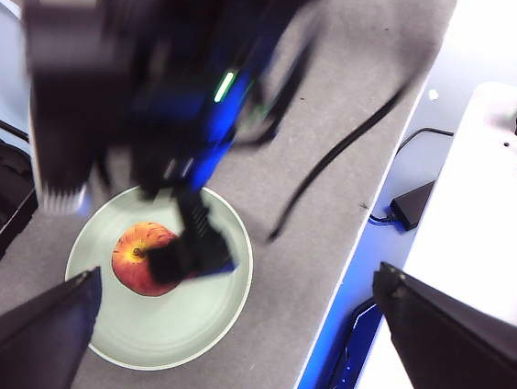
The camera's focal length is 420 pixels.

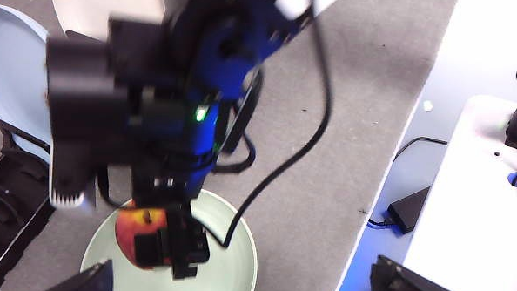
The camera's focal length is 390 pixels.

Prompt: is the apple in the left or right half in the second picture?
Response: Left.

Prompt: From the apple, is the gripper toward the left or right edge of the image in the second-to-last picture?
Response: Right.

